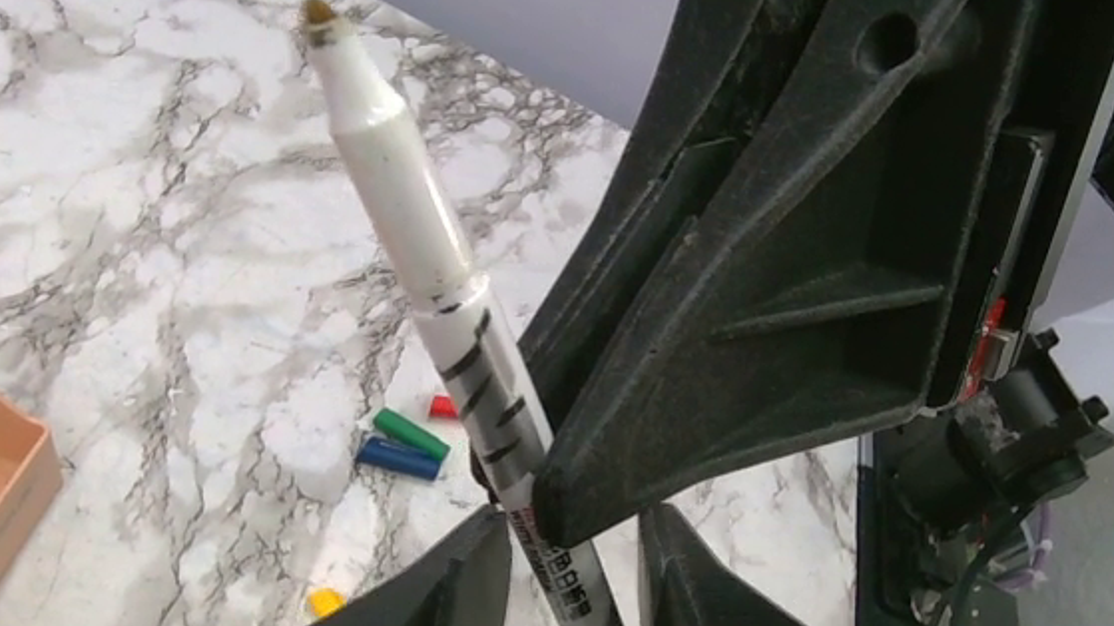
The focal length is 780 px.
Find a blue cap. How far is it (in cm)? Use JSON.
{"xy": [383, 453], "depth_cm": 39.8}
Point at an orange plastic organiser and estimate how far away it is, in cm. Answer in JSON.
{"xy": [6, 491], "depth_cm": 29.0}
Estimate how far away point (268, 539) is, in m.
0.361
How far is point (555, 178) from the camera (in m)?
0.590
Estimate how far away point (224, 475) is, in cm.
36.9
